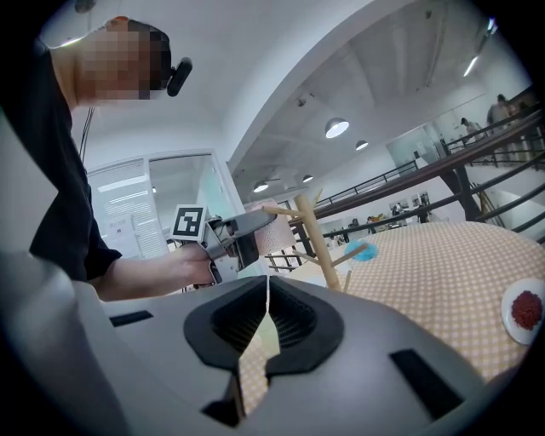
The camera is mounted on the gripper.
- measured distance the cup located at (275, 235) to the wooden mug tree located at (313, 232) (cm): 9.2
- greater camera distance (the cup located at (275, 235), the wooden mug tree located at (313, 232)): cup
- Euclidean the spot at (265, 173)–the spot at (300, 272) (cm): 528.4
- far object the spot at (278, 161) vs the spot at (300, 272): spot at (278, 161)
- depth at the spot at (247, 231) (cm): 22.5
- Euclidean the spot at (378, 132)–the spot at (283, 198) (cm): 554.1
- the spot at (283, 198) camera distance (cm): 698.4
